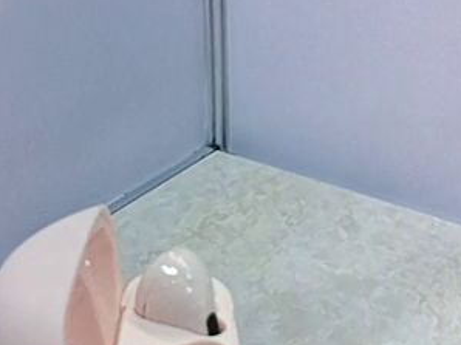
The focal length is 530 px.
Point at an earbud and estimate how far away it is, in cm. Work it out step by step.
Position in the image: (177, 296)
Edges: (142, 277), (213, 297)
Apparent span = √((213 - 142)² + (297 - 277)²) = 74 px
Physical span ≈ 1.3 cm
Distance from the camera = focal length × physical span / apparent span = 530 × 1.3 / 74 = 9.3 cm
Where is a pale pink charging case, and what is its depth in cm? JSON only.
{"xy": [73, 344], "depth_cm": 7.0}
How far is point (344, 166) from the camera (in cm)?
88.0
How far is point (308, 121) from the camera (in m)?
0.897
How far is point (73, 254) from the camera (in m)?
0.078
